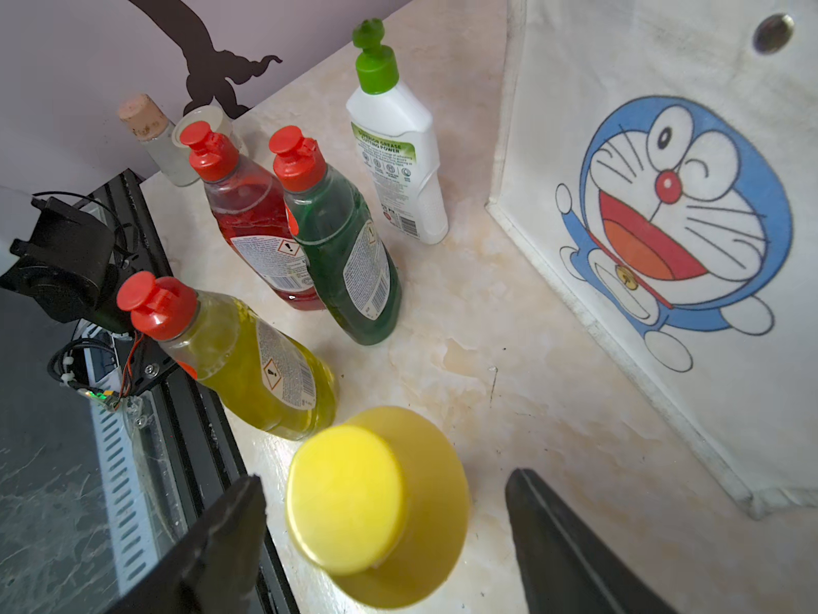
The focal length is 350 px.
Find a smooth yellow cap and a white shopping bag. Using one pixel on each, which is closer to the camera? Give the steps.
Smooth yellow cap: at (345, 491), depth ≈ 7.5 cm
White shopping bag: at (691, 189), depth ≈ 17.2 cm
Comparison: 7.5 < 17.2
Closer: smooth yellow cap
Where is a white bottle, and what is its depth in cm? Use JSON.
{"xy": [390, 116], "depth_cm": 27.4}
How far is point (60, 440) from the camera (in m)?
0.383
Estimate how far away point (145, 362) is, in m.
0.398
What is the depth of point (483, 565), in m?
0.257
